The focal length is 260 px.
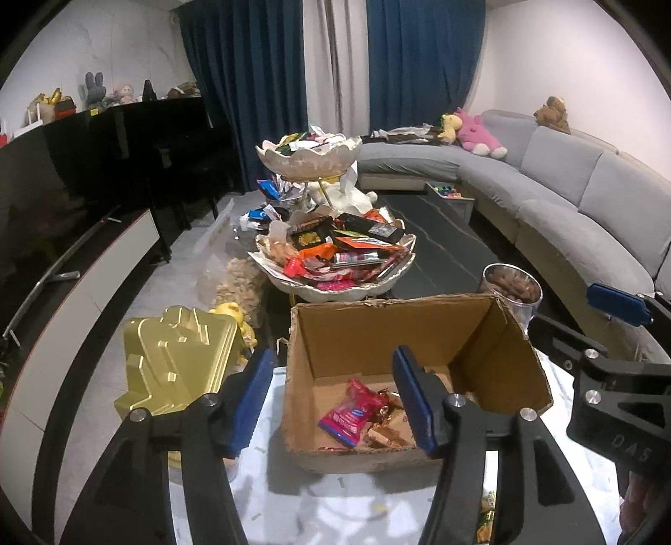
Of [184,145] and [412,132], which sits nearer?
[184,145]

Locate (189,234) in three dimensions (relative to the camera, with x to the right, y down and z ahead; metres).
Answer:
(-1.078, -0.377, 1.710)

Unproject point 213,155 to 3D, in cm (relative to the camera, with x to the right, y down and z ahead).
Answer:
(-100.5, -109.1, 181.6)

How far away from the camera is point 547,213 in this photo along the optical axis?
804 mm

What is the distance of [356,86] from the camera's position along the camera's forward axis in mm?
1839

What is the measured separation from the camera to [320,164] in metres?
0.388

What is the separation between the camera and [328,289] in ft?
1.246

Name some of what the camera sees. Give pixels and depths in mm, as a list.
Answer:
- open cardboard box (403, 331): 284 mm
- two-tier bowl stand (336, 289): 382 mm
- red packet (350, 413): 276 mm
- gold tin (176, 369): 211 mm

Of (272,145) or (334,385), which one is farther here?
(272,145)

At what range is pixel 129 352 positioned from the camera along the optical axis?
7.36 inches

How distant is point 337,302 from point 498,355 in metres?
0.200

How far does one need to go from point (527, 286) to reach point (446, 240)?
375 millimetres

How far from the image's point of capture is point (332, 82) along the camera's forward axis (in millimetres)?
1789

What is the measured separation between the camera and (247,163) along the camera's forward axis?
219.0cm

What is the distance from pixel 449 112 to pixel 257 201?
2078 mm

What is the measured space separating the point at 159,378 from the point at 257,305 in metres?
0.276

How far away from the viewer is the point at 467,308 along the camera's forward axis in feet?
0.860

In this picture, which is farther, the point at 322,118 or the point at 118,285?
the point at 322,118
